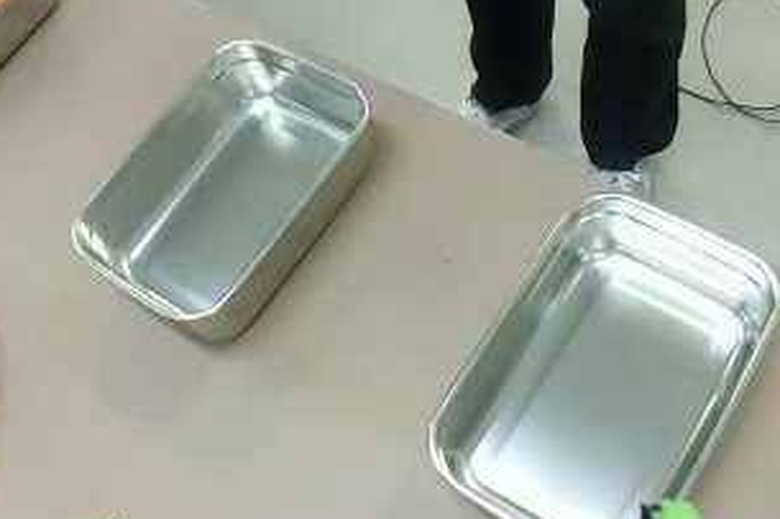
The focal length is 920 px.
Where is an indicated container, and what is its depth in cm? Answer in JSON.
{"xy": [586, 410], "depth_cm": 50.1}
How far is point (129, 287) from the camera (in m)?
0.56
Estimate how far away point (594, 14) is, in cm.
118.2
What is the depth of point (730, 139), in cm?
153.5
